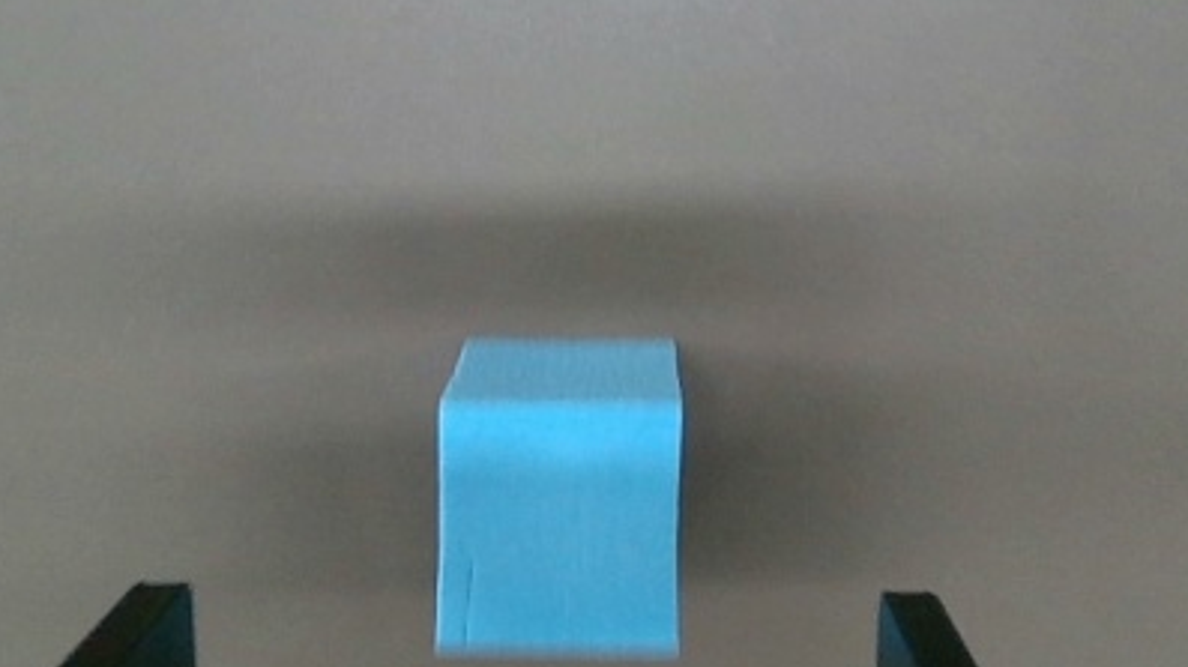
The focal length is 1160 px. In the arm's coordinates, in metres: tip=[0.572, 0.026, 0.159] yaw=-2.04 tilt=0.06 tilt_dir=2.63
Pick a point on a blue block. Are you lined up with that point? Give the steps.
Blue block: pixel (561, 432)
Spot straight below the gripper: (579, 305)
Gap right in the image: about -0.003 m
Gap up in the image: about -0.015 m
Image right, in the arm's axes = (cos(yaw), sin(yaw)) = (cos(-2.04), sin(-2.04)) = (-0.452, -0.892)
Image up, in the arm's axes = (-sin(yaw), cos(yaw)) = (0.892, -0.452)
Move = gap right * image right + gap up * image up = -0.003 * (-0.452, -0.892) + (-0.015) * (0.892, -0.452) = (-0.012, 0.009) m
New position = tip + move = (0.572, 0.026) + (-0.012, 0.009) = (0.560, 0.035) m
Length of the move = sqrt((-0.012)^2 + 0.009^2) = 0.015 m
Lined up (within 0.02 m)? 0.015 < 0.02, so yes
